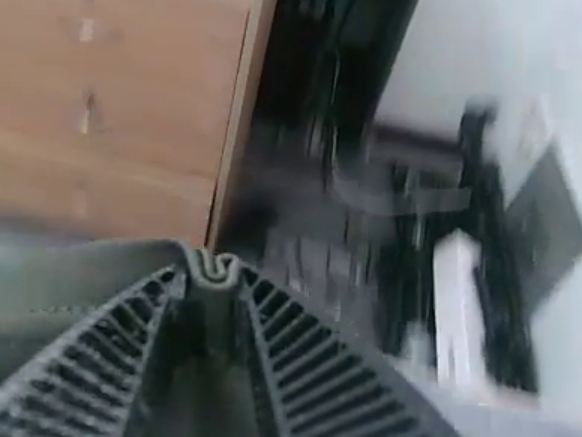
Q: Camera-to-point at column 219, row 226 range? Write numbers in words.
A: Four feet.
Q: Camera-to-point at column 132, row 204 range? Write numbers in words.
A: Four feet.
Q: Camera-to-point at column 174, row 153 range? Write numbers in words.
A: Four feet.
Q: Camera-to-point at column 441, row 292 range? Write numbers in words.
A: Four feet.
Q: Camera-to-point at column 320, row 92 range? Write numbers in words.
A: Five feet.
Q: Camera-to-point at column 408, row 179 range? Write numbers in words.
A: Five feet.
